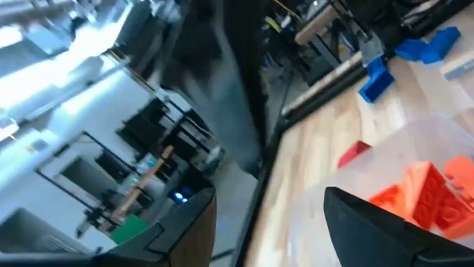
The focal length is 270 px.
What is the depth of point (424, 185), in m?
0.25
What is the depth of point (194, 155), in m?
4.65
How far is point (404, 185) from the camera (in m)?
0.26
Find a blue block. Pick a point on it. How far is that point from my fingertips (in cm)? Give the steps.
Where the fingertips would meet: pixel (270, 201), depth ~ 11.0 cm
Blue block: pixel (437, 49), depth ~ 45.9 cm
Forward = object depth - fingertip depth = 45.9 - 11.0 = 34.9 cm
Right of the fingertips ~ 31.9 cm
Down from the fingertips ~ -19.7 cm
Straight-line distance = sqrt(forward**2 + right**2 + down**2) = sqrt(34.9**2 + 31.9**2 + (-19.7)**2) = 51.2 cm
